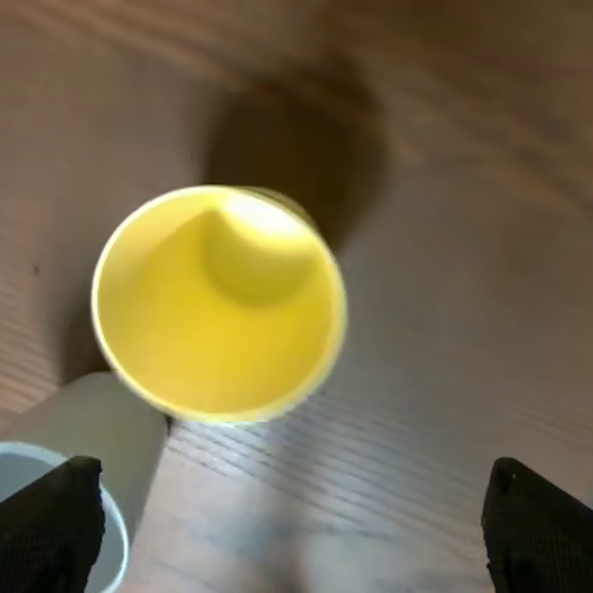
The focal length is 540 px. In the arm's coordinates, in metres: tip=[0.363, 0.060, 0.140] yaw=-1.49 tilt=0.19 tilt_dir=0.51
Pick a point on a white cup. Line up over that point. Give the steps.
White cup: pixel (93, 420)
Going straight down, the gripper lands at: (313, 338)
Gap right in the image ≈ -0.089 m
Gap up in the image ≈ -0.048 m
Image right, in the arm's axes = (cos(yaw), sin(yaw)) = (cos(-1.49), sin(-1.49)) = (0.081, -0.997)
Image up, in the arm's axes = (-sin(yaw), cos(yaw)) = (0.997, 0.081)
Move = gap right * image right + gap up * image up = -0.089 * (0.081, -0.997) + (-0.048) * (0.997, 0.081) = (-0.055, 0.085) m
Goal = tip + move = (0.363, 0.060) + (-0.055, 0.085) = (0.308, 0.145) m
Length of the move = sqrt((-0.055)^2 + 0.085^2) = 0.101 m
Lined up before the move (within 0.02 m)? 0.101 >= 0.02, so no
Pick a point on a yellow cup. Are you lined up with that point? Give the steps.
Yellow cup: pixel (221, 303)
Going straight down, the gripper lands at: (313, 338)
Gap right in the image ≈ -0.044 m
Gap up in the image ≈ -0.008 m, after correcting for the viewing angle (in raw pixels, the point is above the landing spot)
Image right, in the arm's axes = (cos(yaw), sin(yaw)) = (cos(-1.49), sin(-1.49)) = (0.081, -0.997)
Image up, in the arm's axes = (-sin(yaw), cos(yaw)) = (0.997, 0.081)
Move = gap right * image right + gap up * image up = -0.044 * (0.081, -0.997) + (-0.008) * (0.997, 0.081) = (-0.012, 0.043) m
Goal = tip + move = (0.363, 0.060) + (-0.012, 0.043) = (0.351, 0.103) m
Length of the move = sqrt((-0.012)^2 + 0.043^2) = 0.045 m
Lined up (within 0.02 m)? 0.045 >= 0.02, so no
